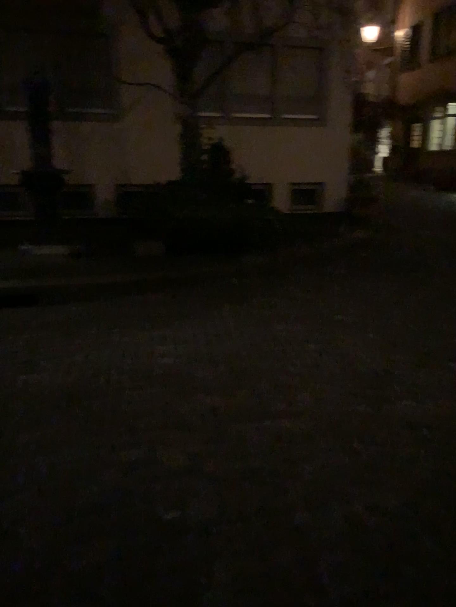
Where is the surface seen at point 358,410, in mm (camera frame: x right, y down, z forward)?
(715, 617, 2742)

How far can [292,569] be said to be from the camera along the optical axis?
169cm

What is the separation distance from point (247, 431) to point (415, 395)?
1.07 m

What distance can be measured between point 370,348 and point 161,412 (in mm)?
1656

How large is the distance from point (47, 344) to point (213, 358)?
123 cm

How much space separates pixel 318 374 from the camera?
318cm

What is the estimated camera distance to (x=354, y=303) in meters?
4.64

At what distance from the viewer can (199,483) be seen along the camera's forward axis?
6.93 ft

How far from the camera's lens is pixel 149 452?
7.64ft

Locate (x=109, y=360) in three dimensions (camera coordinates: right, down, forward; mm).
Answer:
(-786, 425, 3371)

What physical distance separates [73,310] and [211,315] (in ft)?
4.04

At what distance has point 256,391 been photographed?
9.69ft

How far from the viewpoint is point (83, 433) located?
247 centimetres

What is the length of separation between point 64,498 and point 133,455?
1.23 ft

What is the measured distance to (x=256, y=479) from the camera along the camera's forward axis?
2.15 meters

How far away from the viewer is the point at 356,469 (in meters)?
2.22

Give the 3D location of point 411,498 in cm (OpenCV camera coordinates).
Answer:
(74, 81, 204)
